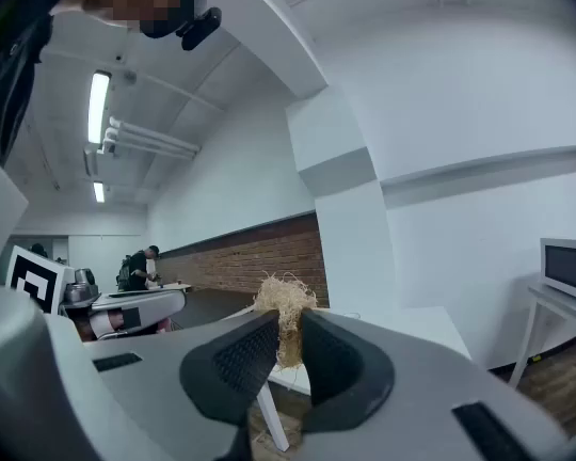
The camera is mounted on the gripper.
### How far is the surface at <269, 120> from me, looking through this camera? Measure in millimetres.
around 1279 millimetres

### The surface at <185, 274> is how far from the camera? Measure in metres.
around 2.465 metres

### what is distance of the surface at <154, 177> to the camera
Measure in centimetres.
around 279.5 centimetres

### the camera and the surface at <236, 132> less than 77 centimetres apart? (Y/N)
N

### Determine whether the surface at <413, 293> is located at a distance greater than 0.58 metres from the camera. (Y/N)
Y

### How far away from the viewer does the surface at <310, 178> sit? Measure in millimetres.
around 898 millimetres

